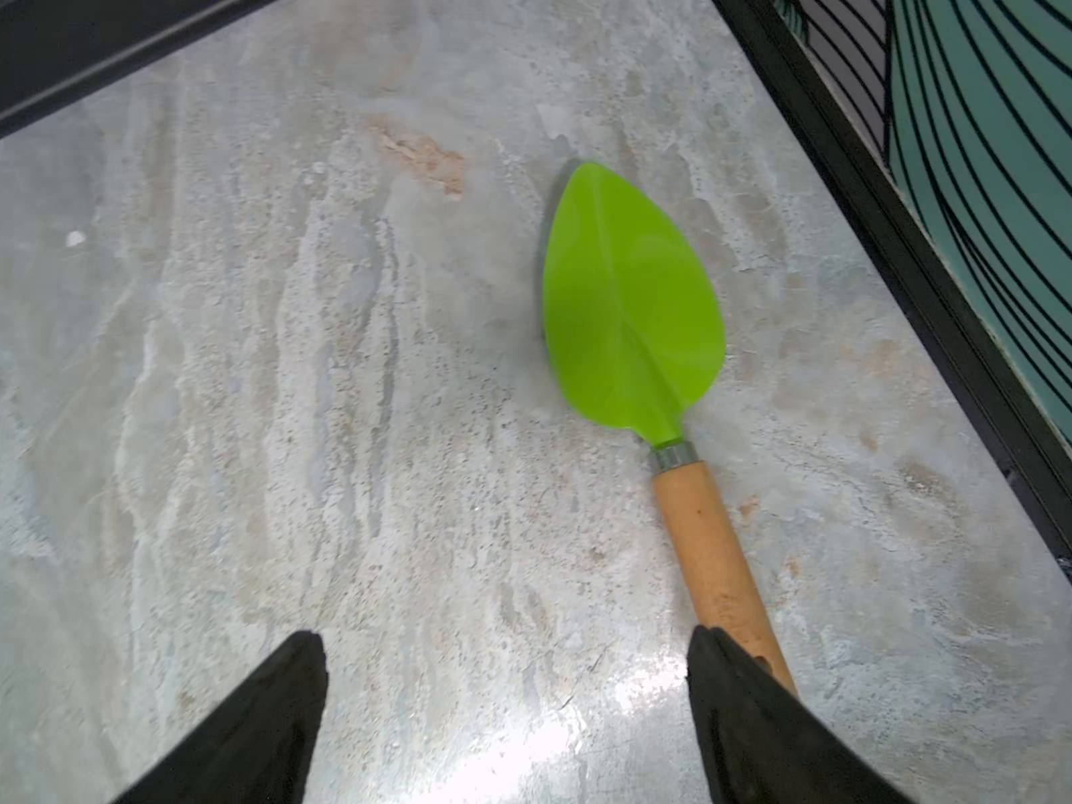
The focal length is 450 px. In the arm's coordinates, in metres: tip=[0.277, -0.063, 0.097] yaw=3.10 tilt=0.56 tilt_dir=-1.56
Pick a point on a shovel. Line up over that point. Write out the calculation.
Shovel: pixel (635, 339)
Going straight down, the gripper lands at: (503, 555)
Gap right in the picture ≈ 0.052 m
Gap up in the picture ≈ 0.082 m
Picture right, in the arm's axes = (cos(yaw), sin(yaw)) = (cos(3.10), sin(3.10)) = (-0.999, 0.042)
Picture up, in the arm's axes = (-sin(yaw), cos(yaw)) = (-0.042, -0.999)
Move = gap right * picture right + gap up * picture up = 0.052 * (-0.999, 0.042) + 0.082 * (-0.042, -0.999) = (-0.055, -0.080) m
Goal = tip + move = (0.277, -0.063) + (-0.055, -0.080) = (0.222, -0.143) m
Distance to move = sqrt((-0.055)^2 + (-0.080)^2) = 0.097 m
Lined up before moving (within 0.02 m)? 0.097 >= 0.02, so no
